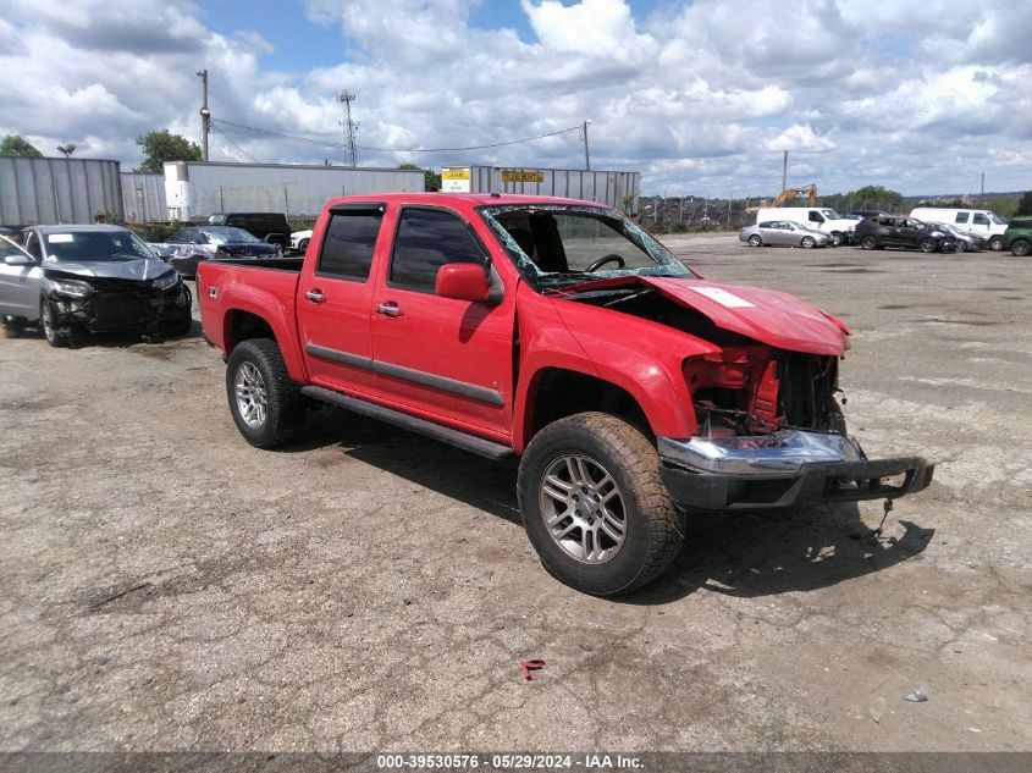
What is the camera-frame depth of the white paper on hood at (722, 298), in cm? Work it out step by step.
Edge pixels: (689, 288), (755, 306)
Actual size parallel to the image plane ≈ 34.3 cm
Size in pixels = √((755 − 689)² + (306 − 288)²) = 68 px
Focal length ≈ 770 px
Distance from the camera = focal length × actual size / size in pixels = 770 × 34.3 / 68 = 388.4 cm
